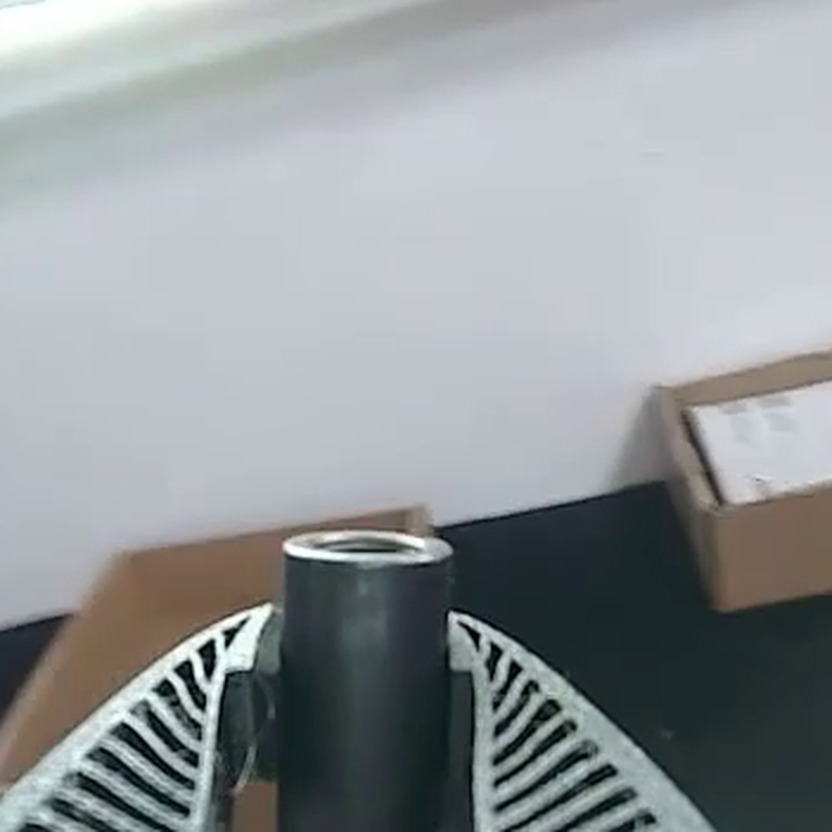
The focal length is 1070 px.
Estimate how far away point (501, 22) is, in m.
0.427
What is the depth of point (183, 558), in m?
0.541
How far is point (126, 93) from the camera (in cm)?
44.6
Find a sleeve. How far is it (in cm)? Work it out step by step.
Pixel: (366, 707)
Endpoints: (259, 709), (451, 709)
Size in pixels = 451 - 259 = 192 px
Physical size: about 2.2 cm
Depth = focal length * physical size / size in pixels = 1070 * 2.2 / 192 = 12.3 cm
